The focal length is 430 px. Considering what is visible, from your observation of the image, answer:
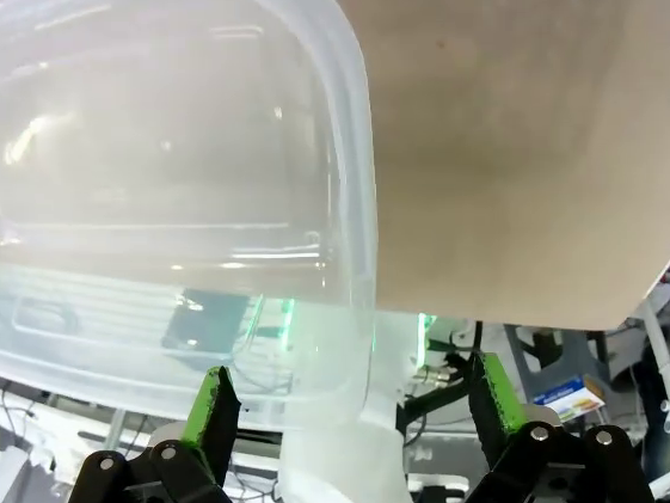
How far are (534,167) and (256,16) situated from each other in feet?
0.477

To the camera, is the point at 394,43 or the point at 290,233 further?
the point at 290,233

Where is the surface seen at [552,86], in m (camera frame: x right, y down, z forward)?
(0.094, -0.073, 0.164)

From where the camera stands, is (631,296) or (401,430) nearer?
(631,296)

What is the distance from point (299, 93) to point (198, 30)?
0.053m

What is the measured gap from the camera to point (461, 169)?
202 mm

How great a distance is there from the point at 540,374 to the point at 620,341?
0.633 m

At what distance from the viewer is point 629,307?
0.259 metres

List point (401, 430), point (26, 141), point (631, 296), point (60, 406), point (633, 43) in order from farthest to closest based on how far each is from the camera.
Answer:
1. point (60, 406)
2. point (401, 430)
3. point (631, 296)
4. point (26, 141)
5. point (633, 43)

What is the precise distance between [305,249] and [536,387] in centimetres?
136.5

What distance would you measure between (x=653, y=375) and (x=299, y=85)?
2084 millimetres

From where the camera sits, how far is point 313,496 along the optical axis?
0.982ft

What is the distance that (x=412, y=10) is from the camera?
151 millimetres

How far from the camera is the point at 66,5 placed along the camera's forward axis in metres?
0.152

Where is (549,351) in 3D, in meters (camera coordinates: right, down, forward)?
(0.762, 0.350, 1.379)

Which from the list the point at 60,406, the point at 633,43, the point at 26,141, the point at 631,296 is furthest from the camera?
the point at 60,406

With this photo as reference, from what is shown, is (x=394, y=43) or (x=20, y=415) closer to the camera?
(x=394, y=43)

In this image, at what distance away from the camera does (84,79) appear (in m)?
0.181

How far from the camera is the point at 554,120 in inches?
6.88

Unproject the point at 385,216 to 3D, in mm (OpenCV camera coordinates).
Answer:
(27, -19, 230)

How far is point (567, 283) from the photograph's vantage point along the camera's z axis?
9.79 inches

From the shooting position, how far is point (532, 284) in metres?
0.253

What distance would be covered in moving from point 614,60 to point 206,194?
21.4 cm
